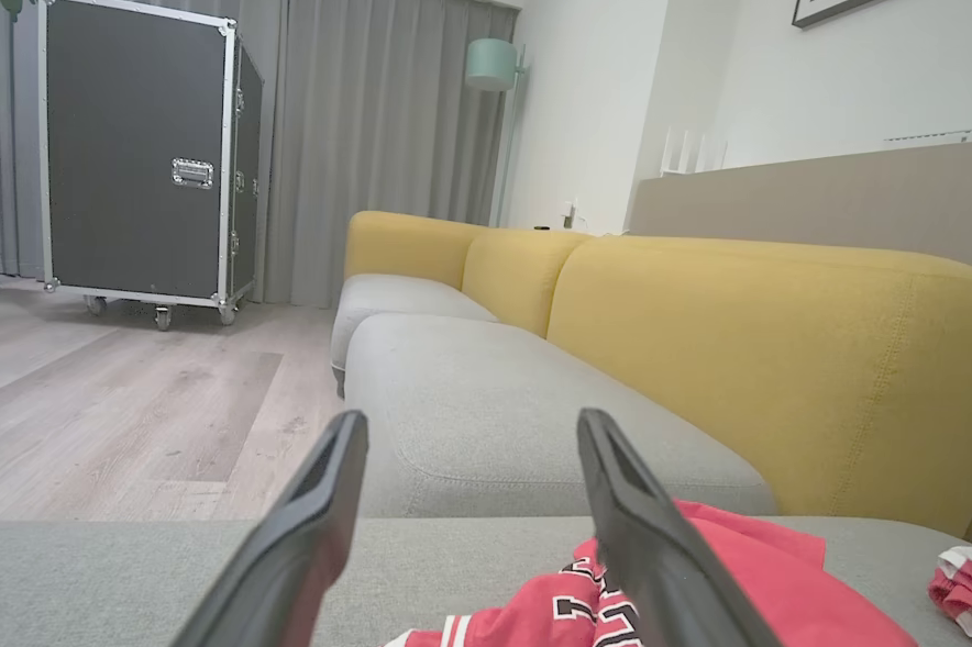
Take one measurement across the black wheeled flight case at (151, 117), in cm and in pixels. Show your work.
Real size ≈ 119.4 cm
Opposite edges: (150, 6), (153, 310)
Size in pixels = √((153 - 150)² + (310 - 6)²) = 304 px
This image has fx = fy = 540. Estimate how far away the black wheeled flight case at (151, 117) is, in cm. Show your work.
Distance = focal length · real size / size in pixels = 540 · 119.4 / 304 = 212.1 cm
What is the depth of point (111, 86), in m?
2.058
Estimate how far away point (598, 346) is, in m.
1.406
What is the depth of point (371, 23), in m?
3.186
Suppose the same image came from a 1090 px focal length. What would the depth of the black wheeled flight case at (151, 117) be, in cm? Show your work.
Distance = focal length · real size / size in pixels = 1090 · 119.4 / 304 = 428.1 cm
